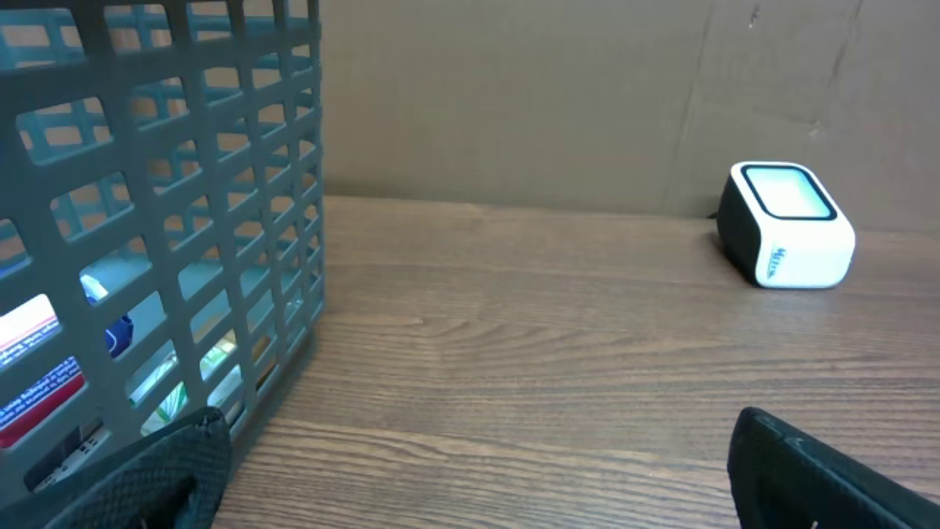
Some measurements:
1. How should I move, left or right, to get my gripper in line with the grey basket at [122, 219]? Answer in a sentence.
To center on the grey basket, the arm must translate left.
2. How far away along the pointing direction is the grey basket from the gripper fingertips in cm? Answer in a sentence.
The fingertips would draw even with the grey basket after a forward move of 7.5cm.
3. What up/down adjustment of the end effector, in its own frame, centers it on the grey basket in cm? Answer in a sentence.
The up/down move of the end effector in its own frame that lines it up with the grey basket is 1.8cm up.
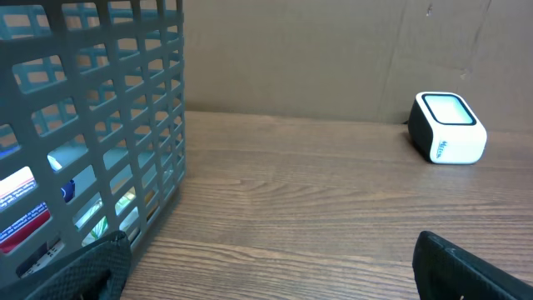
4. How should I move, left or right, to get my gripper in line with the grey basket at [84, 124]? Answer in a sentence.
To center on the grey basket, the arm must translate left.
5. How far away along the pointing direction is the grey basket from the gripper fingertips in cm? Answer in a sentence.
The fingertips would draw even with the grey basket after a forward move of 8.6cm.
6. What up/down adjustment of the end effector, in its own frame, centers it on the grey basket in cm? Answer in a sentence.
The up/down move of the end effector in its own frame that lines it up with the grey basket is 1.3cm up.
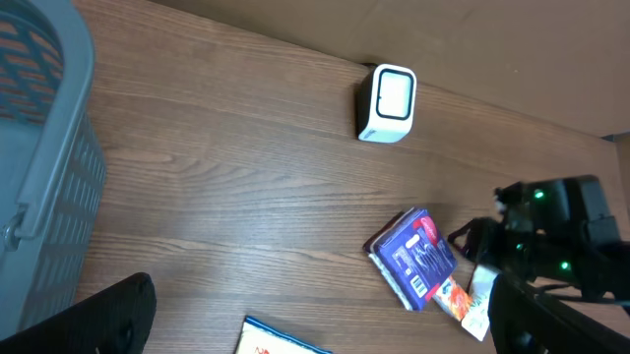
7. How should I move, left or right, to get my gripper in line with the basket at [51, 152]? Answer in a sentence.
To center on the basket, the arm must translate left.
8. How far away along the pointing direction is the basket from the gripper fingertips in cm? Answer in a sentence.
The fingertips would draw even with the basket after a forward move of 11.7cm.
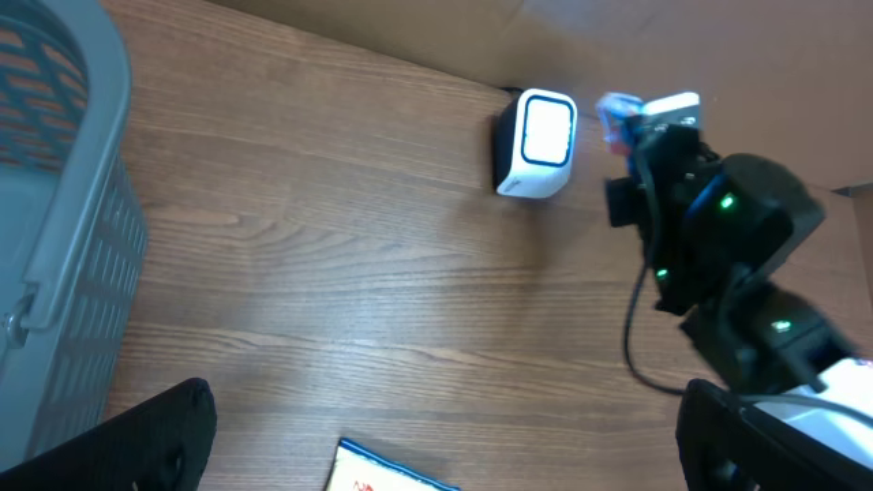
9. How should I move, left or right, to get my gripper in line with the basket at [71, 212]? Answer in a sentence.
To center on the basket, the arm must translate left.
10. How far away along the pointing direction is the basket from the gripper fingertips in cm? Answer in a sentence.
The fingertips would draw even with the basket after a forward move of 11.7cm.
